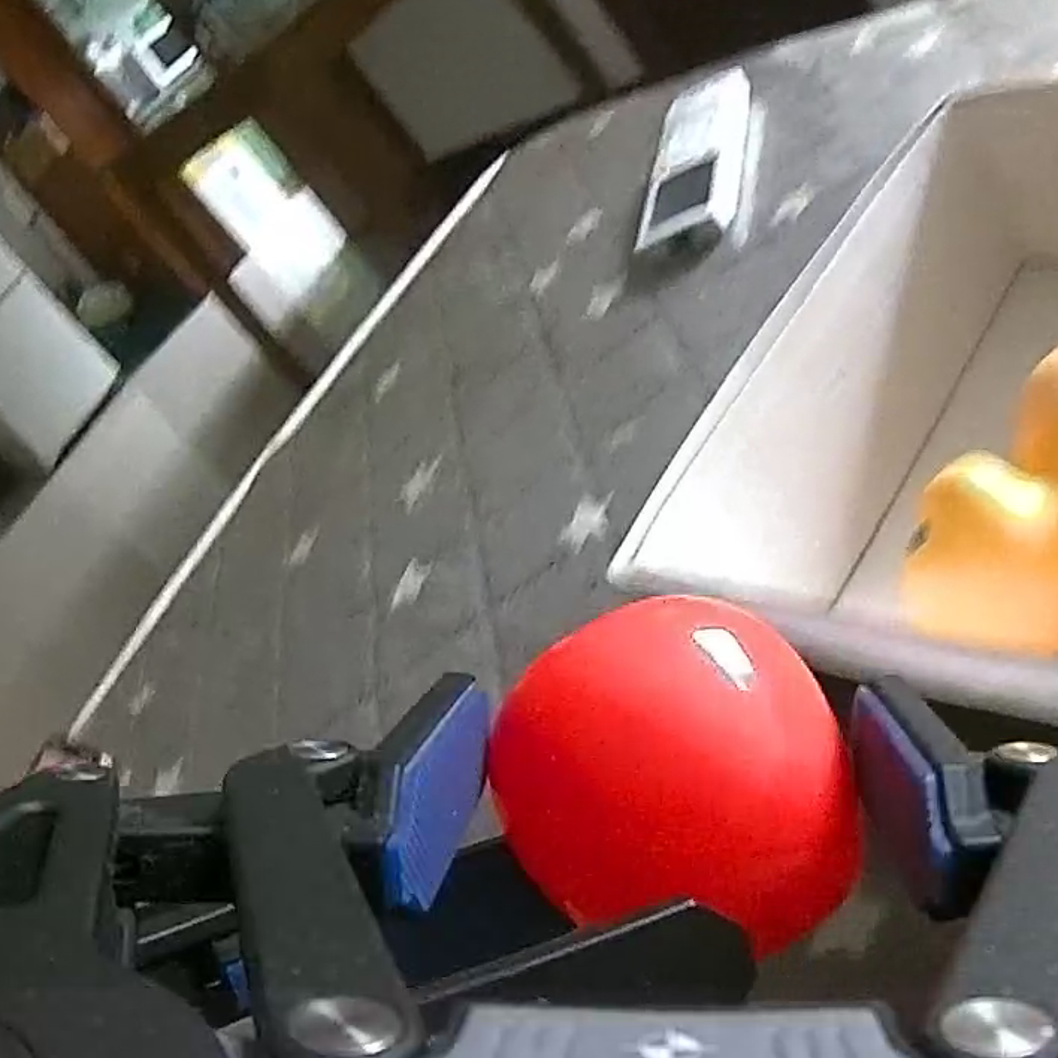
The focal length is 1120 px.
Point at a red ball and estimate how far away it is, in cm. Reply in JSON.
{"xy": [665, 758], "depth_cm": 12.4}
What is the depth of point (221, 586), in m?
0.54
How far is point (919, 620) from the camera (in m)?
0.24
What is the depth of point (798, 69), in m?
0.60
